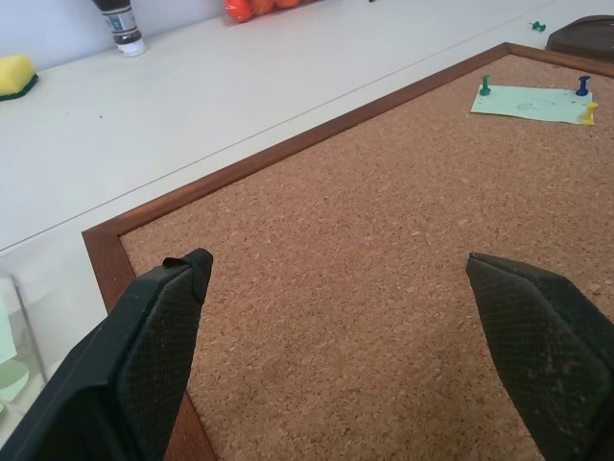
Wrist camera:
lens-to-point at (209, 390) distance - 14.6 cm
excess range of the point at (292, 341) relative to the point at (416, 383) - 2.1 cm
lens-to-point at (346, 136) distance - 27.1 cm
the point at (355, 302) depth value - 16.5 cm
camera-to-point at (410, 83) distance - 34.7 cm
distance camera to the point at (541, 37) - 38.6 cm
